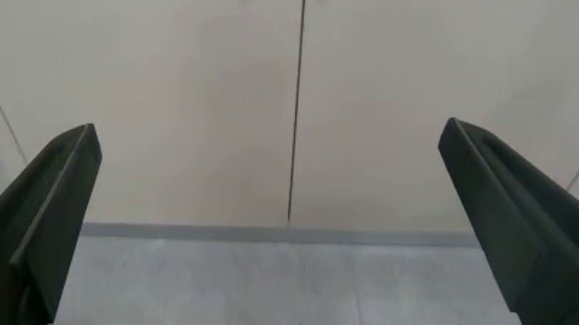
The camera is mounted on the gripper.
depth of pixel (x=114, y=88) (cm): 55.2
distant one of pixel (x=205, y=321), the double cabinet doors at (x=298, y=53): pixel (x=205, y=321)
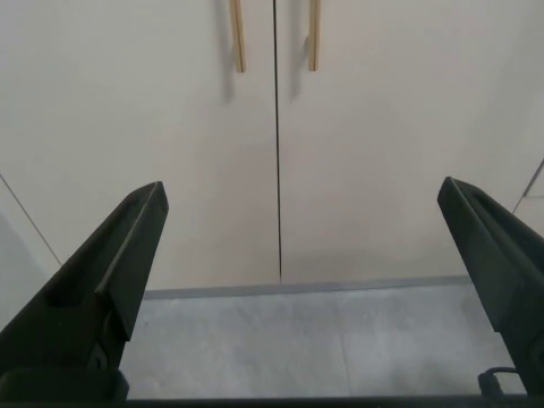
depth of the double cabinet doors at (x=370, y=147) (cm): 51.4
